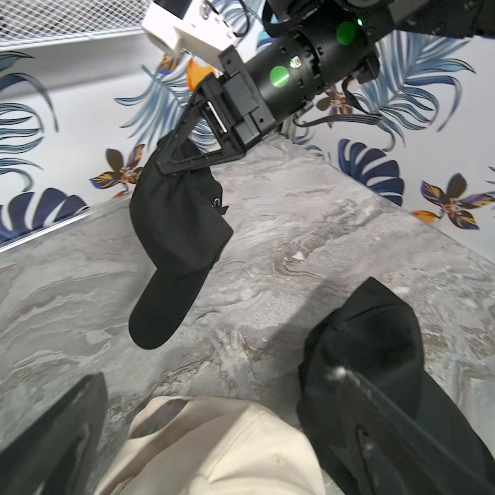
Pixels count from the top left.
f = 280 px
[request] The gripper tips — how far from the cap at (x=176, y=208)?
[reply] Around 18.5 cm, I'd say.
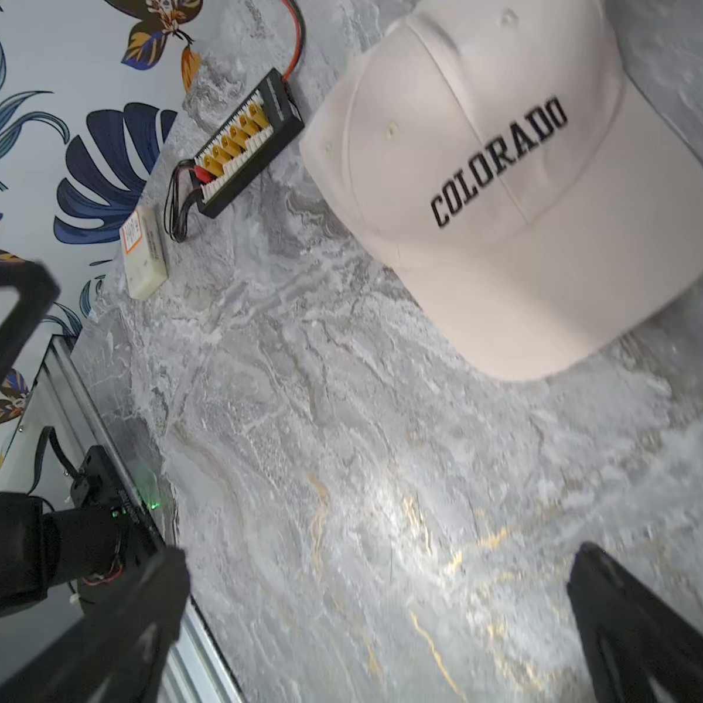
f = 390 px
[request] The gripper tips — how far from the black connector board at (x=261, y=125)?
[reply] Around 38.6 cm, I'd say.
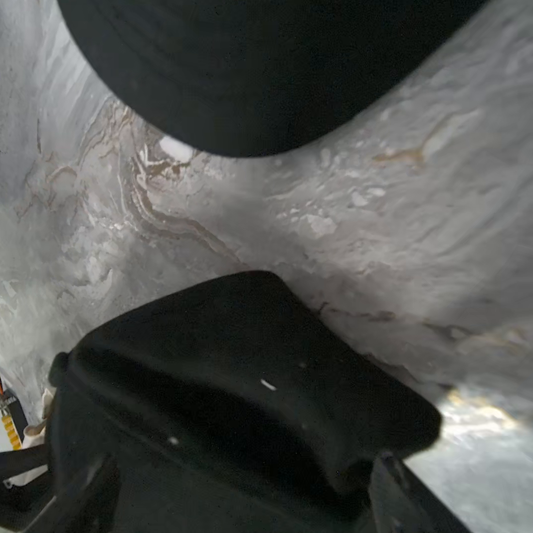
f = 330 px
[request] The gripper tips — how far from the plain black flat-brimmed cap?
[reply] Around 10.9 cm, I'd say.
